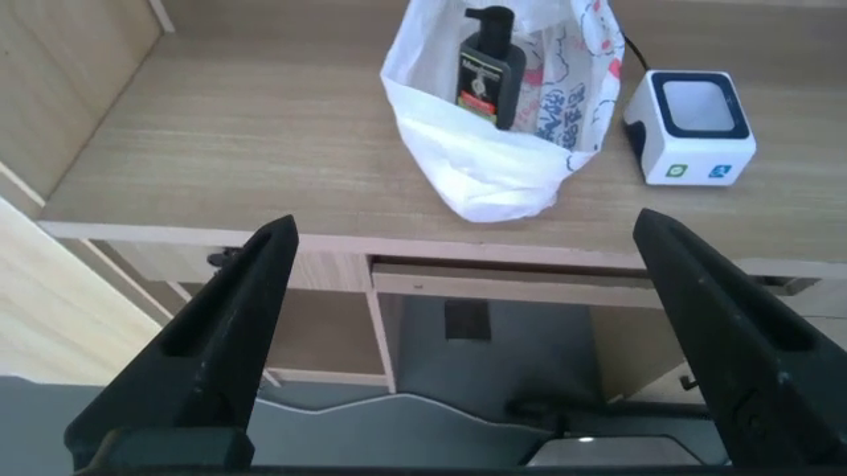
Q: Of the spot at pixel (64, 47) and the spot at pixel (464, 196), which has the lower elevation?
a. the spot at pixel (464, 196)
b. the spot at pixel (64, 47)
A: a. the spot at pixel (464, 196)
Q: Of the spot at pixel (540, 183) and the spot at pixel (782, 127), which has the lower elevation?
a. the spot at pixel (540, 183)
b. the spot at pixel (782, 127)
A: b. the spot at pixel (782, 127)
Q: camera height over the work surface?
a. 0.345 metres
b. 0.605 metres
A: a. 0.345 metres
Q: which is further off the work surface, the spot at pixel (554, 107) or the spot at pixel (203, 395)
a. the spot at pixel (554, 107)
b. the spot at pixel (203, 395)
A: b. the spot at pixel (203, 395)
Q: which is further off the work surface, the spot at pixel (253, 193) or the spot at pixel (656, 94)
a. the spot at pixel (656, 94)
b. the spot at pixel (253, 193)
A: a. the spot at pixel (656, 94)
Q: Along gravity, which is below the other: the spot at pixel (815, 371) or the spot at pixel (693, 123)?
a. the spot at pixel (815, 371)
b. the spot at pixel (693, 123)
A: b. the spot at pixel (693, 123)
